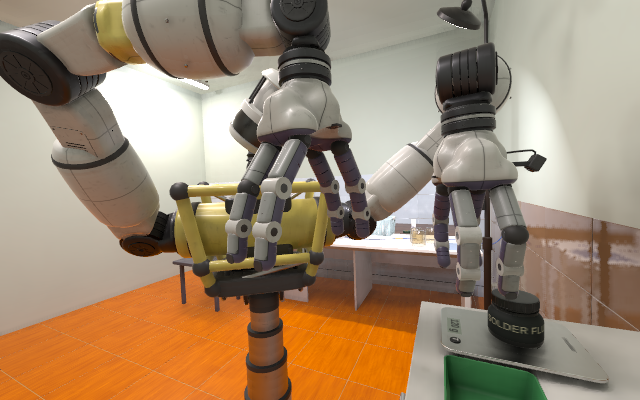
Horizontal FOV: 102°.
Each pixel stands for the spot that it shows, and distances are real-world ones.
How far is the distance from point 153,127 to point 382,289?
11.133ft

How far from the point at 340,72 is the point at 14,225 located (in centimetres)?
339.9

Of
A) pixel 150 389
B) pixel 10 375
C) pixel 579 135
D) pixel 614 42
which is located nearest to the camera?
pixel 614 42

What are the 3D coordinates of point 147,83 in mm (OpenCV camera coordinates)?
(-2142, -1447, 3244)

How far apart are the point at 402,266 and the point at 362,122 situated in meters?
1.661

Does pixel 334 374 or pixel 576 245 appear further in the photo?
pixel 334 374

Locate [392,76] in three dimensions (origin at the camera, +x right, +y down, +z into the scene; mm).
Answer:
(773, -1317, 2786)

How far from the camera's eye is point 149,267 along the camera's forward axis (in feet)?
10.623

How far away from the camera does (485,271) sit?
1318mm

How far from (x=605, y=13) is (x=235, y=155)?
3640mm

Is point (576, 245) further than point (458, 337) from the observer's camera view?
Yes

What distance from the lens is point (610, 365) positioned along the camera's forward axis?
0.420 m

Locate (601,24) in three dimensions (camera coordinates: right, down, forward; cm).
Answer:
(79.6, -49.6, 73.8)

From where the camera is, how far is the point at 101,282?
278.1 cm

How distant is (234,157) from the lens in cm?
376.7

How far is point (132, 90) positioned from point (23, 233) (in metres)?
1.818

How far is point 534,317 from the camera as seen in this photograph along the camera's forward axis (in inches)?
17.42

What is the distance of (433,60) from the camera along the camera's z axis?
8.571ft

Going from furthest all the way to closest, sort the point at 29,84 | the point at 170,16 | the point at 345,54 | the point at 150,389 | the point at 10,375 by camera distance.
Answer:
the point at 345,54 → the point at 10,375 → the point at 150,389 → the point at 29,84 → the point at 170,16

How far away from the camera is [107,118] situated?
571 millimetres

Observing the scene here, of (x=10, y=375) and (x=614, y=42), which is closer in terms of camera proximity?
(x=614, y=42)

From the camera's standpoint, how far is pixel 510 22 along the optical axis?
168.5 centimetres

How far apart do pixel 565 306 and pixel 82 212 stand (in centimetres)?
372.5
